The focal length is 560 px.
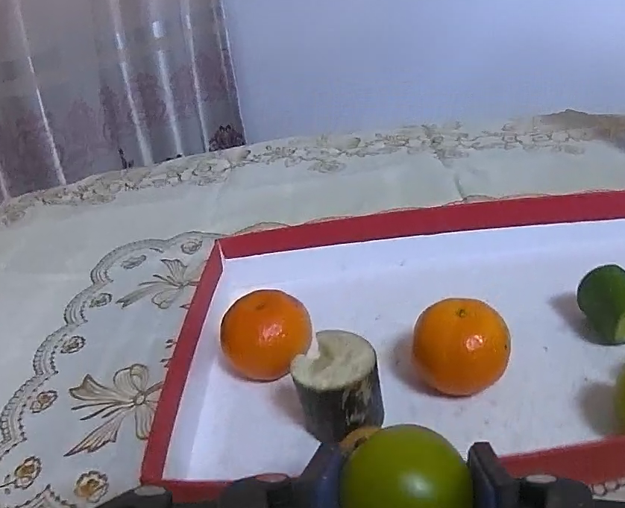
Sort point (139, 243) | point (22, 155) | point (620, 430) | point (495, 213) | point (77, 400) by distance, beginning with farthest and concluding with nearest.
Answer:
1. point (22, 155)
2. point (139, 243)
3. point (495, 213)
4. point (77, 400)
5. point (620, 430)

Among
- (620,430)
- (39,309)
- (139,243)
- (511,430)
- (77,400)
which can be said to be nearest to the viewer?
(620,430)

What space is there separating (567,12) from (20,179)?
3.507 ft

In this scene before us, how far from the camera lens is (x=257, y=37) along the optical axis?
1.230m

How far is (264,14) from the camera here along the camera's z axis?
1.197 m

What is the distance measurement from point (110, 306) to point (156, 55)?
952 mm

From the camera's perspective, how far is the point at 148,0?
1097 mm

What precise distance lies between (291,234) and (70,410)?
6.40 inches

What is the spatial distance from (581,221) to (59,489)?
1.080ft

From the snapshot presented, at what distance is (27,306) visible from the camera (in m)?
0.381

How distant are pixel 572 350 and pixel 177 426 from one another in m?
0.186

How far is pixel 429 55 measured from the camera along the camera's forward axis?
109.6 cm

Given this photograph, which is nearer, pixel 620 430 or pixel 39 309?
pixel 620 430

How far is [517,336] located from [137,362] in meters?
0.203

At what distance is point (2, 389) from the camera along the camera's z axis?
293 mm

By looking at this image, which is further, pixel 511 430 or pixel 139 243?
pixel 139 243

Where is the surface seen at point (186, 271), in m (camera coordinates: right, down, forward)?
(-0.089, 0.010, 0.382)

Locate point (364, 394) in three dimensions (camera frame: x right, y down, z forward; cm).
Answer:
(1.9, 5.3, 20.6)

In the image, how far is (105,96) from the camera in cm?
104.0

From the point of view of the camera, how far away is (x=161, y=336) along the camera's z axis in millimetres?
315

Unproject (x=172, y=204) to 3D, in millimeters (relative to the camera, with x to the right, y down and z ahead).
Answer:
(-129, -47, 502)

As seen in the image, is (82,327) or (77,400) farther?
(82,327)

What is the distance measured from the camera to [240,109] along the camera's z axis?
1.339 metres
